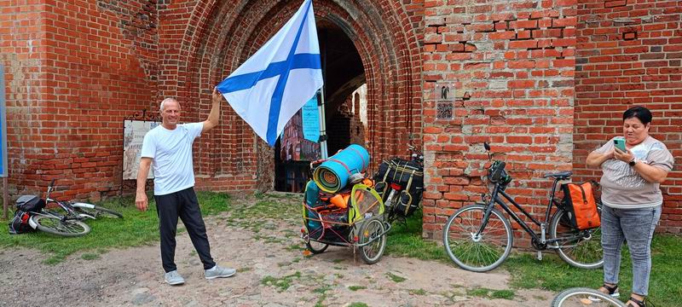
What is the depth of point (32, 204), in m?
6.102
